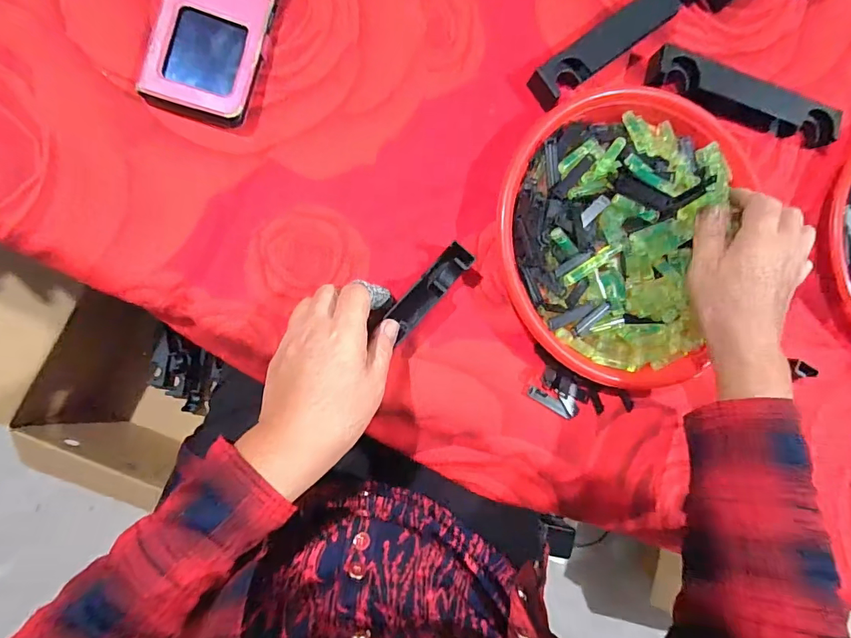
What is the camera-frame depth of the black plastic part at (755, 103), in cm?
41.7
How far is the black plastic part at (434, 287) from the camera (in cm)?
36.2
